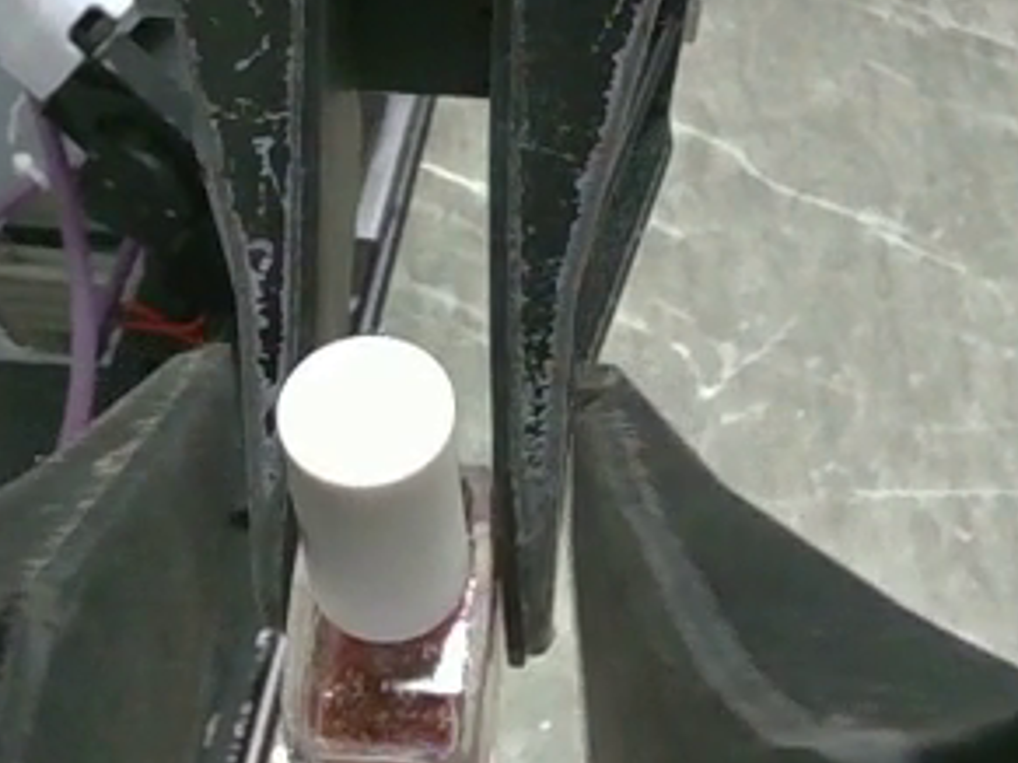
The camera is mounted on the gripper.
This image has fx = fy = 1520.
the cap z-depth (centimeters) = 13
